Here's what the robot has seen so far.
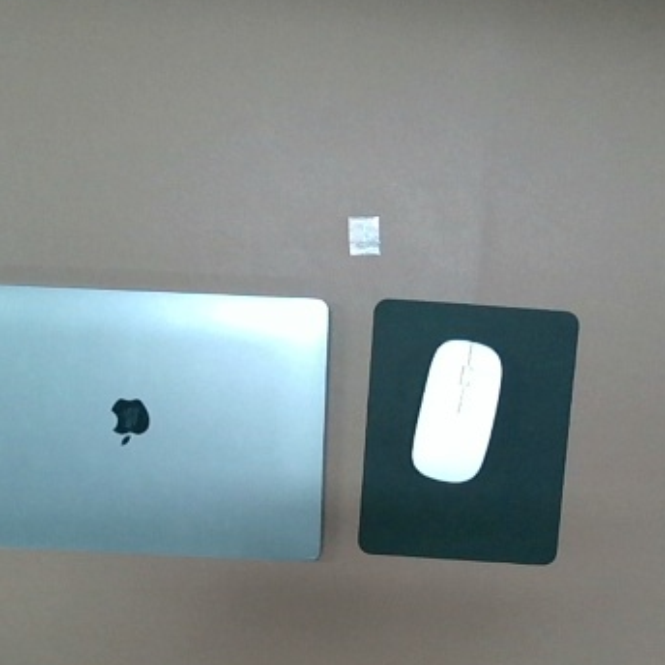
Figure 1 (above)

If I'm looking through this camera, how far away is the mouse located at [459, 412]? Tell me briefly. Close to 606mm.
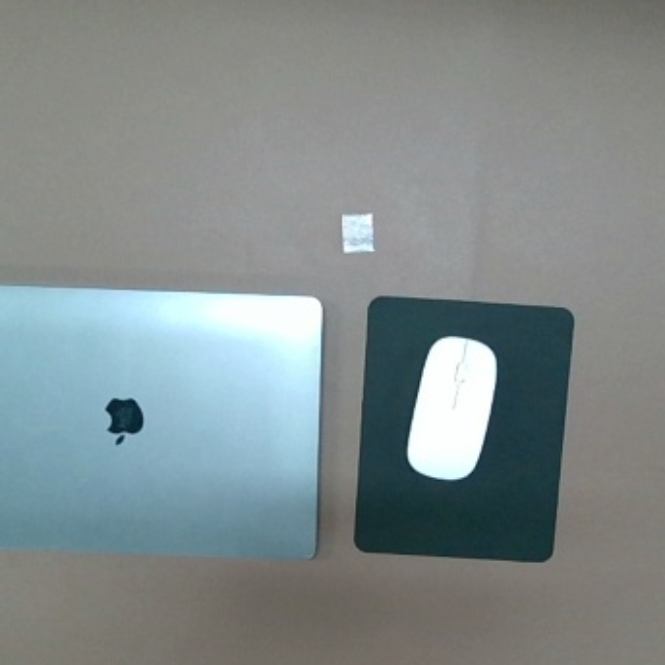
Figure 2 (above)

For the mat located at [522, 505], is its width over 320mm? No
